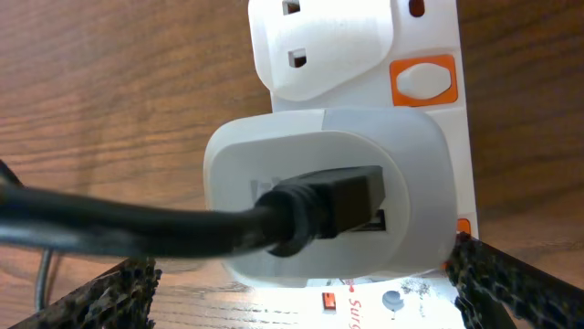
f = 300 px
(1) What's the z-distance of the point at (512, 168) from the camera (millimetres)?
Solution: Somewhere near 110 millimetres.
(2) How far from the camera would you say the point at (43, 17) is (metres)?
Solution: 0.175 metres, roughly.
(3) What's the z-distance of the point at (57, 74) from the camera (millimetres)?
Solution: Around 175 millimetres.
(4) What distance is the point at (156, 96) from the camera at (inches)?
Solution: Close to 6.1 inches.
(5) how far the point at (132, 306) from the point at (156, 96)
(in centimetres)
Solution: It's about 10.5 centimetres.
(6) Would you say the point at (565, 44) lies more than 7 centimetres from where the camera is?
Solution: Yep
